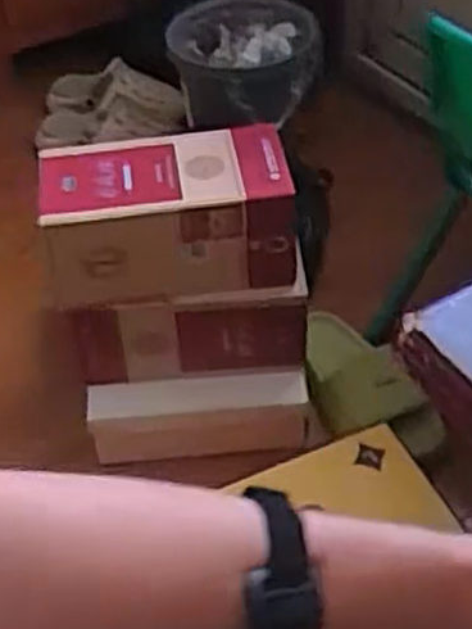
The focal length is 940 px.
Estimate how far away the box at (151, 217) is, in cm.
110.2
